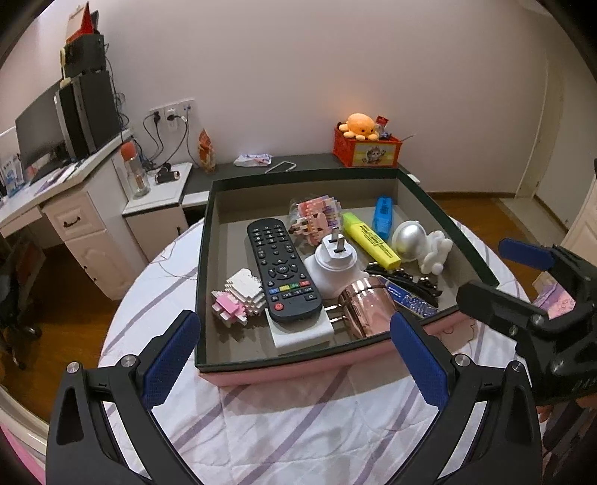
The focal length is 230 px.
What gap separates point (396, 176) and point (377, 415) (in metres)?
0.323

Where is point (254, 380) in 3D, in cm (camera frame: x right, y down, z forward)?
(-3.0, 10.5, 15.5)

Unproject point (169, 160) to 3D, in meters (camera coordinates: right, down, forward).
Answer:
(-0.672, -0.461, 1.066)

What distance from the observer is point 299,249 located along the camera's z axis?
0.270 meters

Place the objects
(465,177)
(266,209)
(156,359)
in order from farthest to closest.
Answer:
1. (465,177)
2. (266,209)
3. (156,359)

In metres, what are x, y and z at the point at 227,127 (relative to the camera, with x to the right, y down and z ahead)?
(-0.333, -0.608, 1.038)

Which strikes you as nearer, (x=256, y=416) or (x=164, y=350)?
(x=164, y=350)

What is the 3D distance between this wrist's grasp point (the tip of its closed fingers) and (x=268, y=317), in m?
0.062

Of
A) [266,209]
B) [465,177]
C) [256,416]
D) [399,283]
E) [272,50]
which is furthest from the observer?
[465,177]

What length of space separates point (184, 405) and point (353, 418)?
0.458 ft

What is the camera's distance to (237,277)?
205mm

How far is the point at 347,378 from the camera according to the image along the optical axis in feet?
0.548

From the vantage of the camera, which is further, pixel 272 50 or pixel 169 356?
pixel 272 50

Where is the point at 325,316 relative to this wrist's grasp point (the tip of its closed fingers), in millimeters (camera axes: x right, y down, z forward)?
(28, 24, 53)

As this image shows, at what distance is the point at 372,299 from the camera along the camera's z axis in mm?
174

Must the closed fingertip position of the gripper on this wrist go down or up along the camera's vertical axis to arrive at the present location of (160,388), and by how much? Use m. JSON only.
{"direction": "down", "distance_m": 0.020}

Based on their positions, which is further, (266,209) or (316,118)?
(316,118)

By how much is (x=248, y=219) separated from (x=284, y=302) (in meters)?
0.160

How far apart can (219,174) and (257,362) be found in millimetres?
1079

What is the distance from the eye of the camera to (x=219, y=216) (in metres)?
0.298

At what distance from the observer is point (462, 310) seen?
0.302 ft

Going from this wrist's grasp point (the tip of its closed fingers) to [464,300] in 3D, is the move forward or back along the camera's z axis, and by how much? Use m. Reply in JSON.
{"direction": "back", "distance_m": 0.040}

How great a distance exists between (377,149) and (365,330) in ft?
3.694

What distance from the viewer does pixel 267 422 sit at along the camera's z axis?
0.140m

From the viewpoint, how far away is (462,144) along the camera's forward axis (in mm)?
1338

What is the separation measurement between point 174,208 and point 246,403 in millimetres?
899

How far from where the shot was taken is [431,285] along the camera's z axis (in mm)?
215
